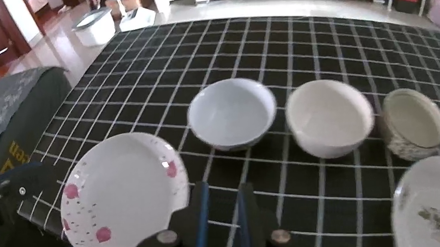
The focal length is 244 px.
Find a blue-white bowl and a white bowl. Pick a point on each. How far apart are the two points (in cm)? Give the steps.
Blue-white bowl: at (231, 118), depth: about 36.2 cm
White bowl: at (330, 116), depth: about 32.3 cm
Gap in the image plane: about 13.9 cm
Depth gap = 36.2 - 32.3 = 3.9 cm
Straight-line distance = sqrt(gap in the image plane^2 + depth gap^2) = sqrt(13.9^2 + 3.9^2) = 14.4 cm
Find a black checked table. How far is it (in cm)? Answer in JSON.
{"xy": [341, 46], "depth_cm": 45.1}
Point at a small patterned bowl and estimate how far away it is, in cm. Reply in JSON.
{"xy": [413, 122], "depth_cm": 26.0}
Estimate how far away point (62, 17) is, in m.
2.570
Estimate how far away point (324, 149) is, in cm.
26.5
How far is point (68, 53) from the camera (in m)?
1.698
